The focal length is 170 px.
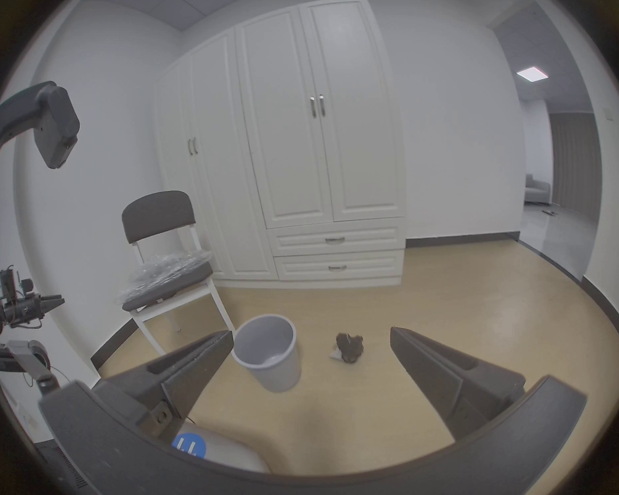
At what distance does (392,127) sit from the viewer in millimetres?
671

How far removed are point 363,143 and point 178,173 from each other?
1189 mm

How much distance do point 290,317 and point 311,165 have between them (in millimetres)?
826

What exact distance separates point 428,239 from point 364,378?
133.6 centimetres

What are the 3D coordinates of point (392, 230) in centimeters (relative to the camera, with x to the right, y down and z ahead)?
(45.2, -9.1, 87.5)

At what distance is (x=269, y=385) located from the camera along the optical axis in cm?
48.9

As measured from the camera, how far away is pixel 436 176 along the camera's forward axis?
3.784ft

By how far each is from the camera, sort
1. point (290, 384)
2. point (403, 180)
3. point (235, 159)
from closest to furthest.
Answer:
point (290, 384) < point (403, 180) < point (235, 159)

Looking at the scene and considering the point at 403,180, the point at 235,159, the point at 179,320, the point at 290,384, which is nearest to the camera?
the point at 290,384

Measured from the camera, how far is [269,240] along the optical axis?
1.034 m

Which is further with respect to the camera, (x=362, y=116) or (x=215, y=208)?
(x=215, y=208)

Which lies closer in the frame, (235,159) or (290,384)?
(290,384)

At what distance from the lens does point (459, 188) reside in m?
1.141

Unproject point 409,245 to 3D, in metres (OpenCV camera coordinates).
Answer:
(0.913, -0.022, 1.427)

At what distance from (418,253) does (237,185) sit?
58.23 inches

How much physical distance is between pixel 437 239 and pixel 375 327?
1.142 meters

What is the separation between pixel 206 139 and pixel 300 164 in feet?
2.018

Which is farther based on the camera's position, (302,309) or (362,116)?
(302,309)

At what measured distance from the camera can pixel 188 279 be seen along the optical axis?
0.553 m

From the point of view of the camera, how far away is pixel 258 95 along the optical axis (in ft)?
2.283

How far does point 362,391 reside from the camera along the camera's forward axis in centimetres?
48.9

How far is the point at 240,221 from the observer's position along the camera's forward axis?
1.015 meters

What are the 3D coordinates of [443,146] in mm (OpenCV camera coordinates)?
(1093, -823, 1041)
